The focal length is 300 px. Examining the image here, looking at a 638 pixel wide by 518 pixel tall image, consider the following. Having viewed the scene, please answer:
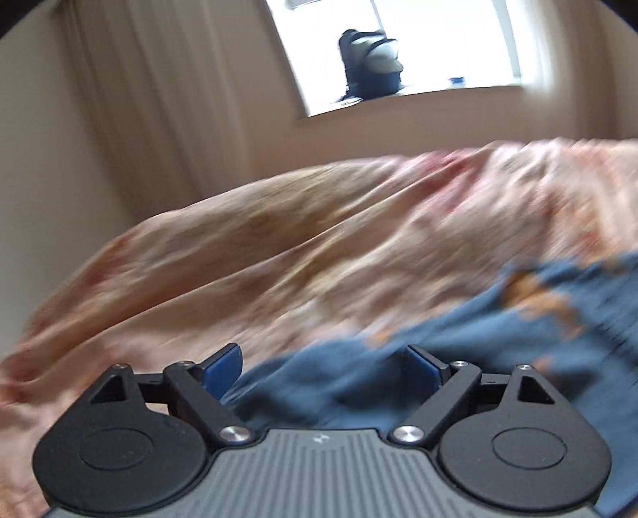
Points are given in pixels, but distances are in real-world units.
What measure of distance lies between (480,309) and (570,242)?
12.5cm

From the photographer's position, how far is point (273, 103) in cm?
135.1

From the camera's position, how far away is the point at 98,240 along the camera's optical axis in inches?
59.19

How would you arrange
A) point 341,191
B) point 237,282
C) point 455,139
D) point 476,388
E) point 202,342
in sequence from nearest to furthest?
point 476,388 → point 202,342 → point 237,282 → point 341,191 → point 455,139

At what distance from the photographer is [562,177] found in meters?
0.246

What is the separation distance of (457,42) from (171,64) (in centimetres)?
190.3

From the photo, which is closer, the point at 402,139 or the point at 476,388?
the point at 476,388

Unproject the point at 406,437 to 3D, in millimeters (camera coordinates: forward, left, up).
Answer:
(58, -19, -36)

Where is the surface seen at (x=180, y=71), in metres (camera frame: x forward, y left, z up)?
(1.135, 0.745, 1.079)

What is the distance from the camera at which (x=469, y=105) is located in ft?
3.964

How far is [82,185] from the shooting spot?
1367 millimetres

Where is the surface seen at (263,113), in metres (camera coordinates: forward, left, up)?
(1.387, 0.317, 0.873)

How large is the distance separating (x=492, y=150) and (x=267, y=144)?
1.377 metres

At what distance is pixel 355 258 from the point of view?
0.257 meters

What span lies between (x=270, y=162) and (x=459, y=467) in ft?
5.474

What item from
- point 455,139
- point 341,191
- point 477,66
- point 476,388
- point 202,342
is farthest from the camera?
point 477,66

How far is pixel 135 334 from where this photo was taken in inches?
10.48

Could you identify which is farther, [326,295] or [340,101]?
[340,101]

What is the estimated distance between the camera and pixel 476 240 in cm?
22.5

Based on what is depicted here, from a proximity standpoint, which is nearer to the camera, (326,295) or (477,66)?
(326,295)

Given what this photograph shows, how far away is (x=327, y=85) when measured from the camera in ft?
4.883

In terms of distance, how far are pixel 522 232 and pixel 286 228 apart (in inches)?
9.32

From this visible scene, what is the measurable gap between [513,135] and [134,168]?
7.361 feet
